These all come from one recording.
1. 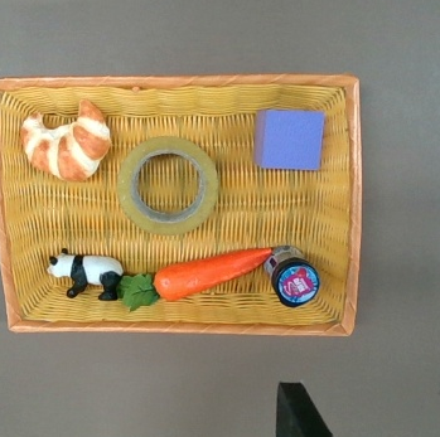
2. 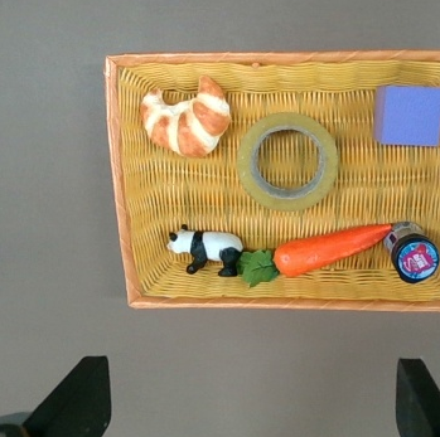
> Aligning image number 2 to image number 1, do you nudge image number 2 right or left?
left
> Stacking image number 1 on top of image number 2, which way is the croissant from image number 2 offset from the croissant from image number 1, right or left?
right
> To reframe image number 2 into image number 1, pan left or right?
right
